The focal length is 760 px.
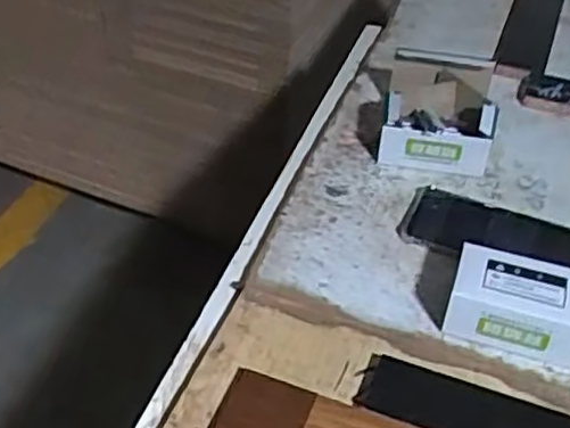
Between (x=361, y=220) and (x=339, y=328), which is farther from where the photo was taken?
(x=361, y=220)

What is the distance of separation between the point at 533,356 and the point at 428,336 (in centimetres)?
8.5

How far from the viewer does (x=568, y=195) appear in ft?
2.589

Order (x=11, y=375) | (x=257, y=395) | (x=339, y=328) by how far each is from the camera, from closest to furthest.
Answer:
(x=257, y=395)
(x=339, y=328)
(x=11, y=375)

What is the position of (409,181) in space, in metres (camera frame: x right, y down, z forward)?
(0.129, -0.034, 0.794)

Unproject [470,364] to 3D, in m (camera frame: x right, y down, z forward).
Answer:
(0.152, 0.123, 0.628)

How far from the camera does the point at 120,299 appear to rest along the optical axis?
6.018 ft

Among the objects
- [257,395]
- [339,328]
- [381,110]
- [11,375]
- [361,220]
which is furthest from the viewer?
[11,375]

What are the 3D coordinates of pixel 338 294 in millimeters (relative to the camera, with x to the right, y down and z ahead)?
(48, 72, 683)

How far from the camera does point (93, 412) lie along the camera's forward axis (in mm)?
1494

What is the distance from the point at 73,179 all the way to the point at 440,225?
51.75 inches

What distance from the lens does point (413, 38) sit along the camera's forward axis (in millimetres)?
1018

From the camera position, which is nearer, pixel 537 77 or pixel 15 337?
pixel 537 77

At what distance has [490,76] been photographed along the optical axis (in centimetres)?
88.7

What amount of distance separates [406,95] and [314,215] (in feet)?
0.607

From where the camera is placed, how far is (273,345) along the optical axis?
0.646 m

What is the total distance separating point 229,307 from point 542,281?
10.49 inches

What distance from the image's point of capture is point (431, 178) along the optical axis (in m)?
0.794

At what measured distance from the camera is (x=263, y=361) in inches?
25.08

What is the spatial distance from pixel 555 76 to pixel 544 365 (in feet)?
1.411

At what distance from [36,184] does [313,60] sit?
2.826 ft

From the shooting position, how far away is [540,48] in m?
0.969

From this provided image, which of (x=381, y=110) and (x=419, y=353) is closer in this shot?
(x=419, y=353)
